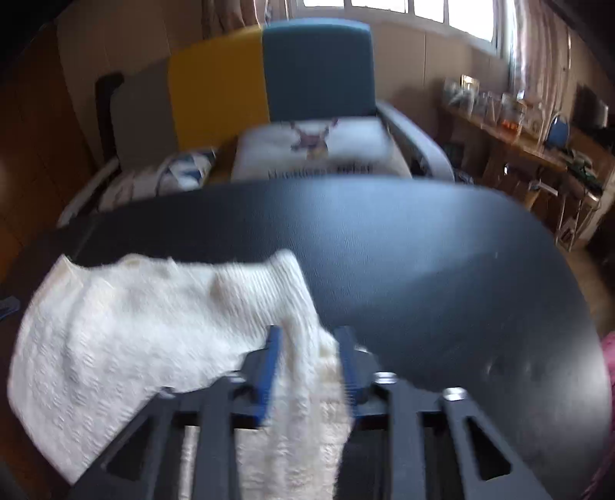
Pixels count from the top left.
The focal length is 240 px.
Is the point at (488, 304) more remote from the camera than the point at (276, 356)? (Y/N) Y.
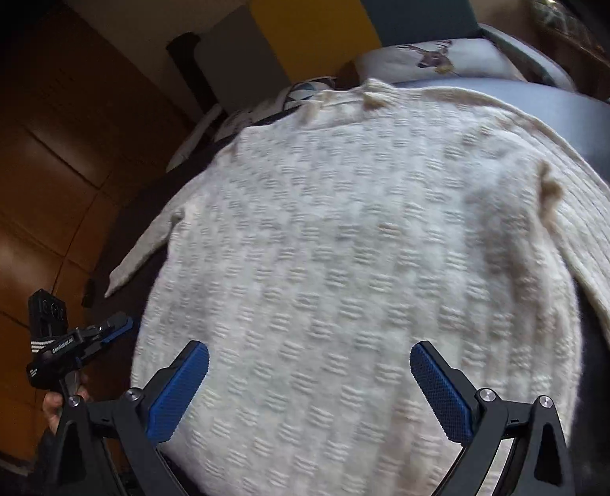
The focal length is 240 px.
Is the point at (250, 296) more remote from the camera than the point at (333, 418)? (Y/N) Y.
